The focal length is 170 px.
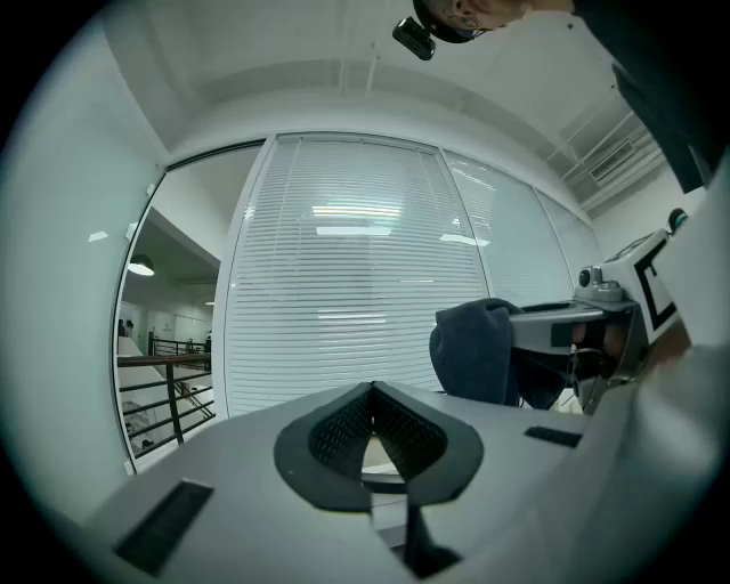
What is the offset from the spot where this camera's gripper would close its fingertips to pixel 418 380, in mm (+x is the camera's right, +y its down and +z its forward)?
(177, 261, 458)

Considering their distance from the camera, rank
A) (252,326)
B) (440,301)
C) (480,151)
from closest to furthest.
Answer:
(252,326)
(440,301)
(480,151)

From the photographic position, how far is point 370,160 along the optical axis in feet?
2.839

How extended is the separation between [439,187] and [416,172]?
163mm

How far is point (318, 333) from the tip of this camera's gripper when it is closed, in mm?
493

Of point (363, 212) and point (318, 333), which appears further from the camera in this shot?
point (363, 212)

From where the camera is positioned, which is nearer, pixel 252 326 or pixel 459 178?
pixel 252 326

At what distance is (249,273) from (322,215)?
390 millimetres

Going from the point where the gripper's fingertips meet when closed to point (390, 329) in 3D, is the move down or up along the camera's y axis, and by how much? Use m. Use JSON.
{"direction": "down", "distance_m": 0.076}

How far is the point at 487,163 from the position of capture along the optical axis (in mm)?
1045

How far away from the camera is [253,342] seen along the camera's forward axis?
512 mm

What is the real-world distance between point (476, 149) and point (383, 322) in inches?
66.67

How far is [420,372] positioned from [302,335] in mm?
436

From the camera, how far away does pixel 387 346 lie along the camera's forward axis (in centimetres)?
59.1

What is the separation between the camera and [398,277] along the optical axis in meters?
0.675

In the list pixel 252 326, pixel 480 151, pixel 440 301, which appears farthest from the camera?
pixel 480 151

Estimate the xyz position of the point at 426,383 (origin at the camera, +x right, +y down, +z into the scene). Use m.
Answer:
(0.216, 0.330, 0.567)

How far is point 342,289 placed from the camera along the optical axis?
62.7 centimetres

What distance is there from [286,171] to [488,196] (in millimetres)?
1258

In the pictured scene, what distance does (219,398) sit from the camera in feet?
1.370

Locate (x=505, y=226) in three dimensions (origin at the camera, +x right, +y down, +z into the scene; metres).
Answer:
(0.880, -0.425, 0.874)

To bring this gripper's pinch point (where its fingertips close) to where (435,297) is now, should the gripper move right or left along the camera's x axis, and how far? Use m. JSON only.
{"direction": "right", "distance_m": 0.272}

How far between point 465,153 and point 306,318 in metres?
1.605

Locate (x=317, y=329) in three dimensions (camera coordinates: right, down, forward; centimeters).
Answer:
(-16.8, 12.2, 56.9)

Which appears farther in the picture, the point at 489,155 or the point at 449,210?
the point at 489,155

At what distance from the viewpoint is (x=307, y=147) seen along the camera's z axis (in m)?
0.837

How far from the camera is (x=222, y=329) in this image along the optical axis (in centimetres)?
49.1
